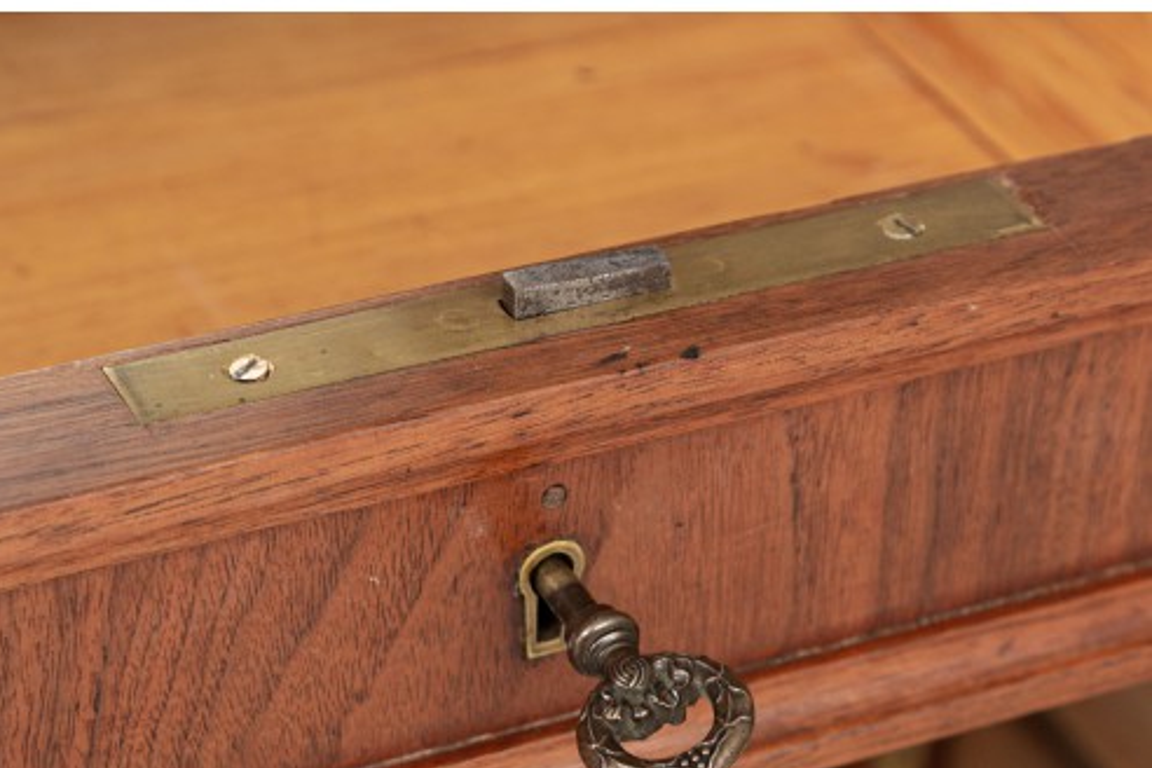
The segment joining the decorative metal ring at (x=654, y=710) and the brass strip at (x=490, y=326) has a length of 5.2 cm.
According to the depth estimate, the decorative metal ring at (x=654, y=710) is 46.1 cm from the camera.
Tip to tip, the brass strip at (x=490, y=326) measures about 11.6 cm.
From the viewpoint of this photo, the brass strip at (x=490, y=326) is 46.1 cm away.
